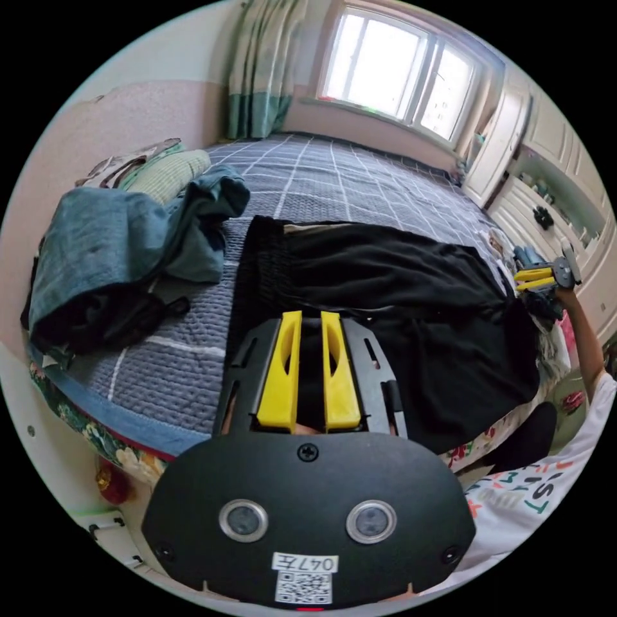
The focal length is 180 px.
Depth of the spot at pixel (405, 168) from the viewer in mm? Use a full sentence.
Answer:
The spot at pixel (405, 168) has a depth from the camera of 1251 mm.
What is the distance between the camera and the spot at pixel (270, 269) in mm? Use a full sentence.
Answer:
Along the camera's viewing axis, the spot at pixel (270, 269) is 280 mm out.
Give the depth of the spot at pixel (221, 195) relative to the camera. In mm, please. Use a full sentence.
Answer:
Measured from the camera, the spot at pixel (221, 195) is 244 mm away.
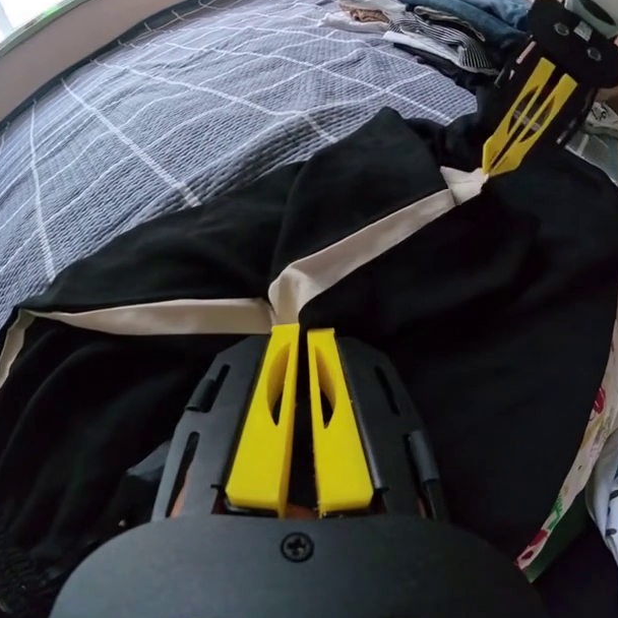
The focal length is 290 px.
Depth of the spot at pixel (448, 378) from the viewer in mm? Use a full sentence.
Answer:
The spot at pixel (448, 378) has a depth from the camera of 201 mm.
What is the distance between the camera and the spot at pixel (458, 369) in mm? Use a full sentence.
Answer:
Along the camera's viewing axis, the spot at pixel (458, 369) is 204 mm out.
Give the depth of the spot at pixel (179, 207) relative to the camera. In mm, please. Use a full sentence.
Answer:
Measured from the camera, the spot at pixel (179, 207) is 306 mm away.
